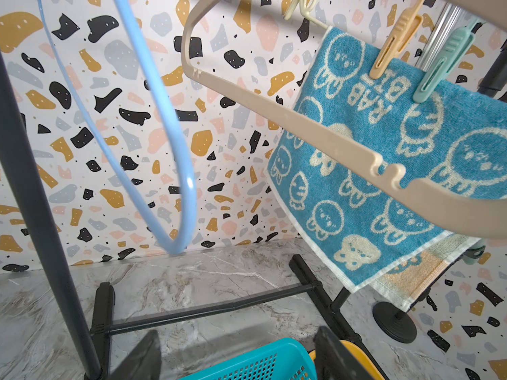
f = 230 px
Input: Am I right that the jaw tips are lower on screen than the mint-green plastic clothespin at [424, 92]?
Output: yes
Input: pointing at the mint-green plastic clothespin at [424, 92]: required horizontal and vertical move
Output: 206 millimeters right / 85 millimeters up
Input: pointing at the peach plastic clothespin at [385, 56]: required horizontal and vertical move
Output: 179 millimeters right / 119 millimeters up
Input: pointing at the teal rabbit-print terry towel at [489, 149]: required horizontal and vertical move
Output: 243 millimeters right / 39 millimeters up
